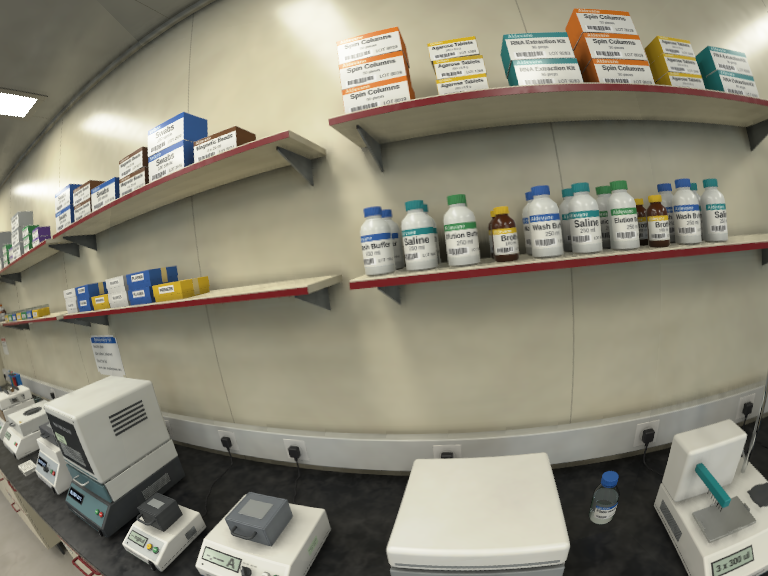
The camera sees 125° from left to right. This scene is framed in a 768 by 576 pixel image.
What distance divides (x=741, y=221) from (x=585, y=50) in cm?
71.1

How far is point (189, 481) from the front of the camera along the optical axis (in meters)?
1.015

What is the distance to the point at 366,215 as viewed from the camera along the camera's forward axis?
75.4 centimetres

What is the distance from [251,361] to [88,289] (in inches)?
29.40

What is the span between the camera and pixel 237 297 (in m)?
0.819

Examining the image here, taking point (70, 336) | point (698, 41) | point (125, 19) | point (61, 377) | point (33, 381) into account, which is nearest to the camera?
point (698, 41)

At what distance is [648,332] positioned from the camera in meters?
0.789

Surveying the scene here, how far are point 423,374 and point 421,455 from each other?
10.02 inches

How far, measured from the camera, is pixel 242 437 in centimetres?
112.6

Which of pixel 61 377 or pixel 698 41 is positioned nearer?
pixel 698 41

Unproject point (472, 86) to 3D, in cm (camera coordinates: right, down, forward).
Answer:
(18.7, -42.5, 64.5)

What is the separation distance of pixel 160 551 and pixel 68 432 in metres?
0.457

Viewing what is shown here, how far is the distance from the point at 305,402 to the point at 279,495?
327mm

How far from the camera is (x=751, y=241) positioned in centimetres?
49.5

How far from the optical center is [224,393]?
1.162 metres

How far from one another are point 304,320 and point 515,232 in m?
0.649

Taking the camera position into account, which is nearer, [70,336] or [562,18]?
[562,18]

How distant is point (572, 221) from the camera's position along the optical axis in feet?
2.143

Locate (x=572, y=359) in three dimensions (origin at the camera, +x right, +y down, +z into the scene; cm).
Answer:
(51.6, 19.6, 85.7)

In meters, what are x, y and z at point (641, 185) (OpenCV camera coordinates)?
(0.689, -0.274, 0.741)

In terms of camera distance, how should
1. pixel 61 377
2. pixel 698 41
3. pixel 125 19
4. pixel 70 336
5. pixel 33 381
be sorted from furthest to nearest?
pixel 33 381, pixel 61 377, pixel 70 336, pixel 125 19, pixel 698 41

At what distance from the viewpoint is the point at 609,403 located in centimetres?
84.3

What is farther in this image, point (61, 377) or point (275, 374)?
point (61, 377)
